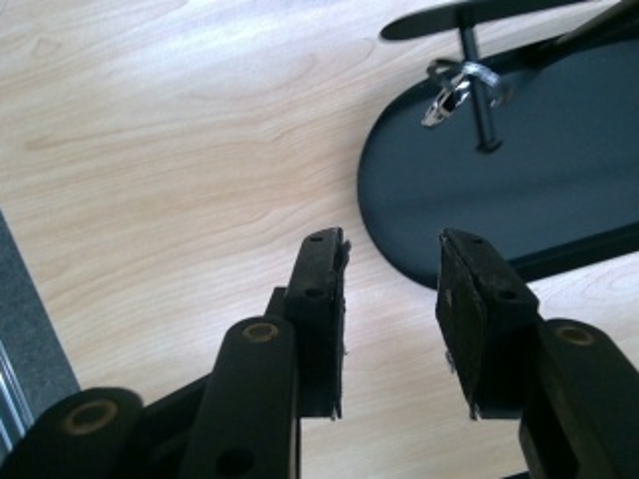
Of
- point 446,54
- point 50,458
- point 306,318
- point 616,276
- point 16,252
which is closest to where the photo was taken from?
point 50,458

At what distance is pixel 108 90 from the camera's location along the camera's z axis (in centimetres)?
31.2

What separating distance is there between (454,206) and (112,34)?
26.7 centimetres

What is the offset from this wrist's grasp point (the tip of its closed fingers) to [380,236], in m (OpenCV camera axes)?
(0.028, -0.010, 0.210)

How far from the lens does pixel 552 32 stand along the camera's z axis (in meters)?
0.292

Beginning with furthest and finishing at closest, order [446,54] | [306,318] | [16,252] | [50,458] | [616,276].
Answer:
[16,252] → [616,276] → [446,54] → [306,318] → [50,458]

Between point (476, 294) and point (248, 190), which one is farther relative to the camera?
point (248, 190)

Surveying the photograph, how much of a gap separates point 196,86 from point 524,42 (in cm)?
23.2

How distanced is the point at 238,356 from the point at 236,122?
270mm

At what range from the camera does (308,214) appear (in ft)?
1.053

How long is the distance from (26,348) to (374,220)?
1027mm

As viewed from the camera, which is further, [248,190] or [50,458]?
[248,190]

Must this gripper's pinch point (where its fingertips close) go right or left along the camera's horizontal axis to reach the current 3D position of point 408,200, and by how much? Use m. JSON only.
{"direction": "right", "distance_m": 0.048}

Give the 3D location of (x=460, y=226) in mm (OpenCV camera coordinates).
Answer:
(106, -10, 318)

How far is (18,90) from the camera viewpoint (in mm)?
315

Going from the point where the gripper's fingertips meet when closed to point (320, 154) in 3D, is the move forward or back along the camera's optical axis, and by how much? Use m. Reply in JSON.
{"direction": "forward", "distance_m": 0.201}

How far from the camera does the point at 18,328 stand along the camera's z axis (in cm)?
101.8

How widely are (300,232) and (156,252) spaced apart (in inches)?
4.24

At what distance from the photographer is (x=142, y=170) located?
1.053ft

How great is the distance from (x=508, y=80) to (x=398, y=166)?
0.098 m

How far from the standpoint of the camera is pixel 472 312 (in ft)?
0.255

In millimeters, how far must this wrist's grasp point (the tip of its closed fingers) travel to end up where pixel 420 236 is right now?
216

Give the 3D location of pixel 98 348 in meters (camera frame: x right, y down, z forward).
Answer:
(-0.169, 0.084, 0.345)

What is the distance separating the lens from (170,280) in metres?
0.334

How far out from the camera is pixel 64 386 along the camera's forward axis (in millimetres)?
1041

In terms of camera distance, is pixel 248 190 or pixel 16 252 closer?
pixel 248 190

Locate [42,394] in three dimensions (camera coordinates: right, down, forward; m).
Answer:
(-0.638, 0.359, 1.047)
